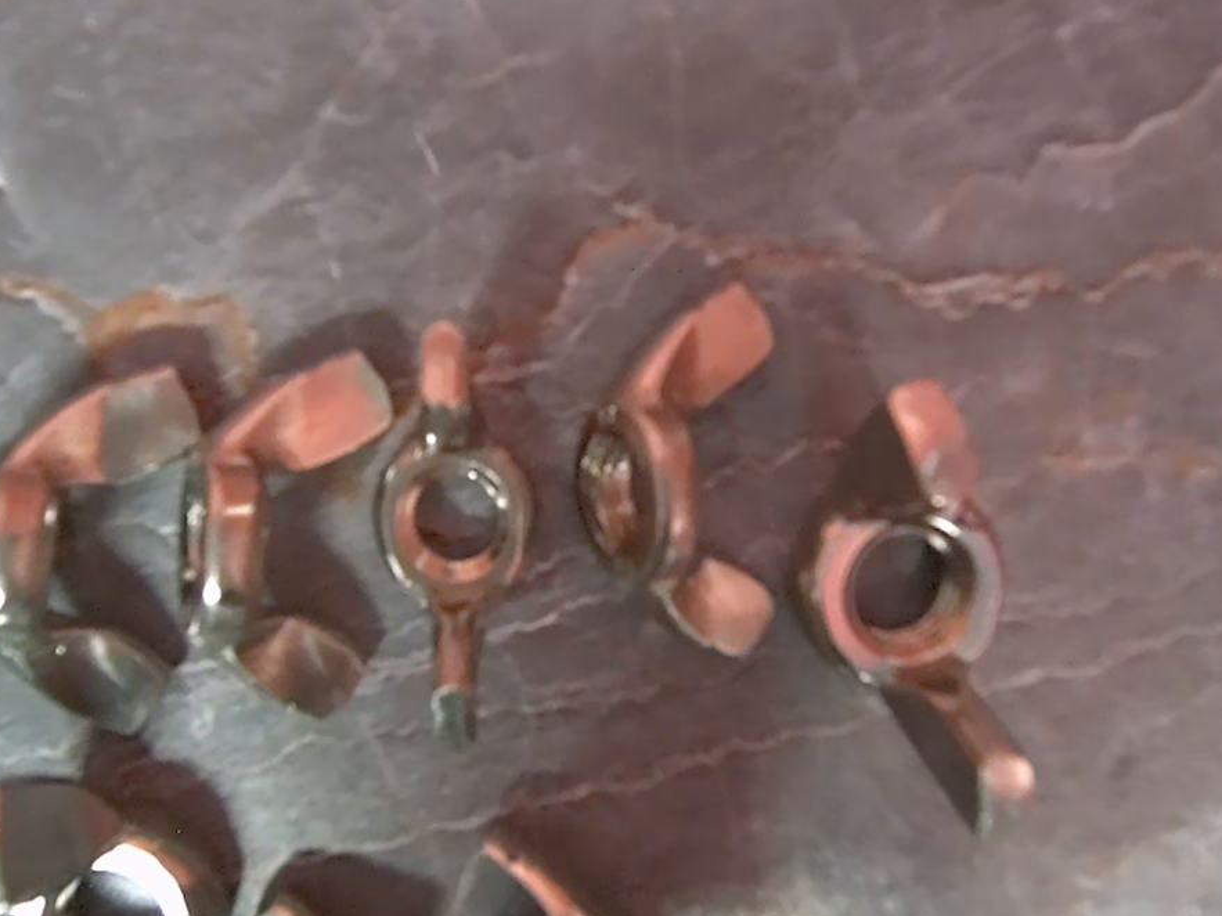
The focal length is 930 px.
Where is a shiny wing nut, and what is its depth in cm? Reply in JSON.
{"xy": [934, 646], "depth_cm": 9.3}
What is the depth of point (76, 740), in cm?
9.8
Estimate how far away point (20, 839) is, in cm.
8.2
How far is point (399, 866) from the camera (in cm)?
10.1
